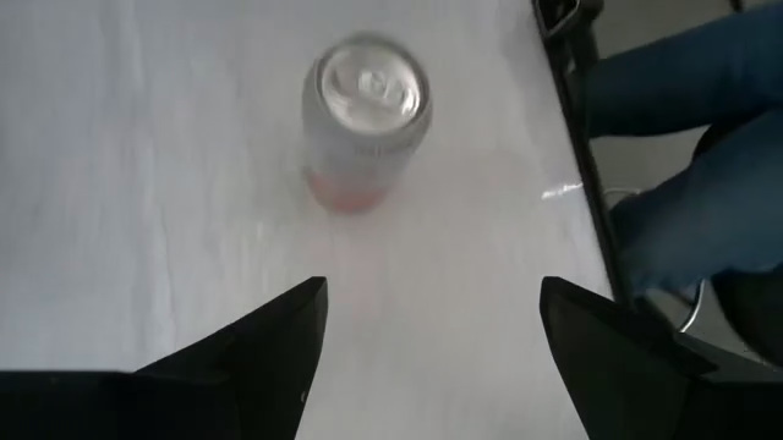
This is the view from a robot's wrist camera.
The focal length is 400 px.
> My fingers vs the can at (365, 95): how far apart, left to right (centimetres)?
2.4 centimetres left, approximately.
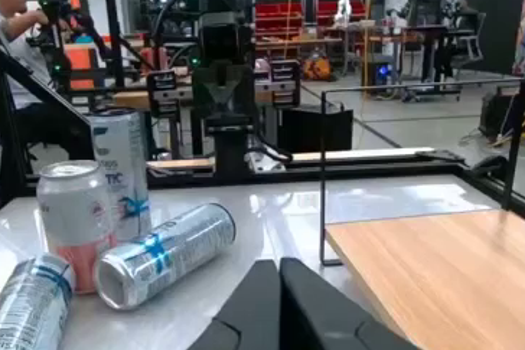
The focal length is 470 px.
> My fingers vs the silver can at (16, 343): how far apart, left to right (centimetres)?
15.5 centimetres left, approximately.
